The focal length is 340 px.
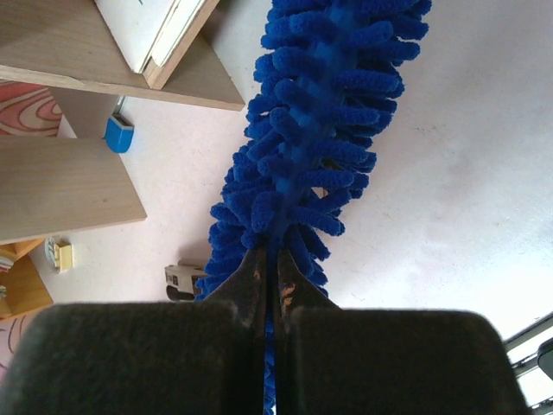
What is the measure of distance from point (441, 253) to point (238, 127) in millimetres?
250

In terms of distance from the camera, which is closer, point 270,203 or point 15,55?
point 270,203

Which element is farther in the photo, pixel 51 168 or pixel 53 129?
pixel 53 129

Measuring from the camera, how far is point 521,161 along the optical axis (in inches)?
9.62

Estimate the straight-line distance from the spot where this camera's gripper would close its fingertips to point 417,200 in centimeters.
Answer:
18.9

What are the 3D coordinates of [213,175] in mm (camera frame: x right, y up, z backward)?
(-78, 44, -430)

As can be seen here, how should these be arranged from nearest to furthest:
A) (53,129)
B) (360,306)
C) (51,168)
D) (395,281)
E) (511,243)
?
(511,243) < (395,281) < (360,306) < (51,168) < (53,129)

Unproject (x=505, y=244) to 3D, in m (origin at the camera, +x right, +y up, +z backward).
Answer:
(0.174, -0.025, -0.258)

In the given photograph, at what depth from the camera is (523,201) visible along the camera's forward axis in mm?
247

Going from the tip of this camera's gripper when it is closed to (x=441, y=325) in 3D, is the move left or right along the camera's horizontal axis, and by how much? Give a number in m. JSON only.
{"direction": "right", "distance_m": 0.018}

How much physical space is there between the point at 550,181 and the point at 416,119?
10.4 cm

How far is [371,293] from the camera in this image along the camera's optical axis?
12.89 inches

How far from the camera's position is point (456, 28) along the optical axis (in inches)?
10.09

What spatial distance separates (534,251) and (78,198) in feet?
1.68

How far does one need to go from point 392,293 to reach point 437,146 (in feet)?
0.45

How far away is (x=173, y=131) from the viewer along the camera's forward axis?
46.5 cm

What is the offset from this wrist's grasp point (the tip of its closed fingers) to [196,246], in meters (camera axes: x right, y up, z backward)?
(-0.107, -0.031, -0.320)

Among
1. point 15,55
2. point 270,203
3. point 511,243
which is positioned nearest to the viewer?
point 270,203

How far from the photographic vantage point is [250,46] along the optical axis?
371mm

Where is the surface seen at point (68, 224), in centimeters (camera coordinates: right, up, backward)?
(-26.8, -1.7, -44.0)

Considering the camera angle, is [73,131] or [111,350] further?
[73,131]

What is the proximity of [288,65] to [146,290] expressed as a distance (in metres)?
0.52

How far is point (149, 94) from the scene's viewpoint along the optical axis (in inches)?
11.48

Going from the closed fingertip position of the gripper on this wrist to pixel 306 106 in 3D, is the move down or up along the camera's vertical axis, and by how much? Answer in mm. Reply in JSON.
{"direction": "up", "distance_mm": 57}

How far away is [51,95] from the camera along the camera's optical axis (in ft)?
2.19

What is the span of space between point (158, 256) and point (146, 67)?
31.5cm

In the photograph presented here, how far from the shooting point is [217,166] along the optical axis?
425 millimetres
